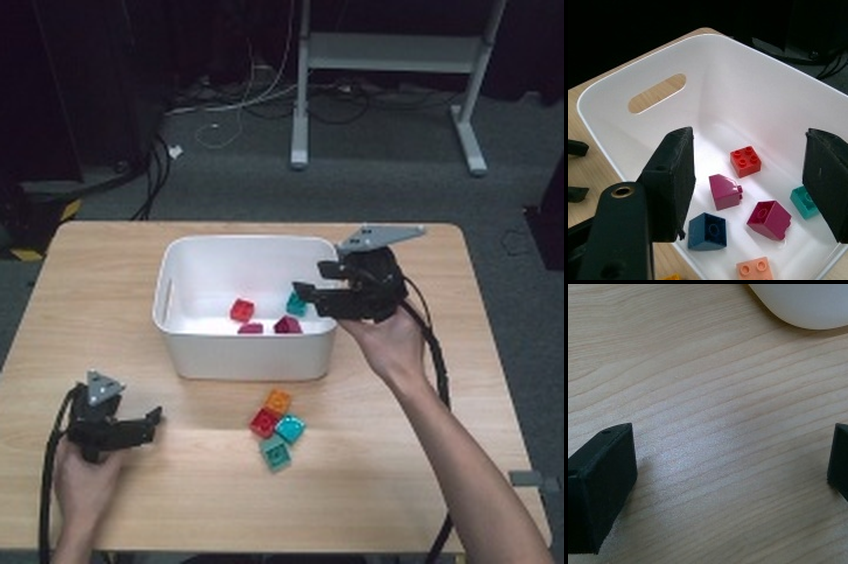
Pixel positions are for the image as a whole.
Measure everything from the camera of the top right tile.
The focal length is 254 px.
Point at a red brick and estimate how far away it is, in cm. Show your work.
Pixel: (745, 161)
Opposite edges: (732, 166), (758, 156)
Apparent size = √((758 − 732)² + (166 − 156)²) = 28 px
Physical size ≈ 3.7 cm
Depth = focal length × physical size ÷ apparent size = 254 × 3.7 ÷ 28 = 33.6 cm
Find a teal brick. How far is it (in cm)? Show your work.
Pixel: (803, 203)
Opposite edges: (795, 189), (812, 216)
Apparent size = √((812 − 795)² + (216 − 189)²) = 32 px
Physical size ≈ 3.4 cm
Depth = focal length × physical size ÷ apparent size = 254 × 3.4 ÷ 32 = 27.0 cm
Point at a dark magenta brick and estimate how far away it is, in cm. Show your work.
Pixel: (769, 220)
Opposite edges: (754, 210), (787, 227)
Apparent size = √((787 − 754)² + (227 − 210)²) = 37 px
Physical size ≈ 4.1 cm
Depth = focal length × physical size ÷ apparent size = 254 × 4.1 ÷ 37 = 28.1 cm
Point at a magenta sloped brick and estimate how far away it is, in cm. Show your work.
Pixel: (726, 192)
Opposite edges: (722, 175), (730, 206)
Apparent size = √((730 − 722)² + (206 − 175)²) = 32 px
Physical size ≈ 4.0 cm
Depth = focal length × physical size ÷ apparent size = 254 × 4.0 ÷ 32 = 31.8 cm
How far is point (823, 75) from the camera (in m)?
1.538
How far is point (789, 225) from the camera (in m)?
0.285
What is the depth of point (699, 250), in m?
0.277
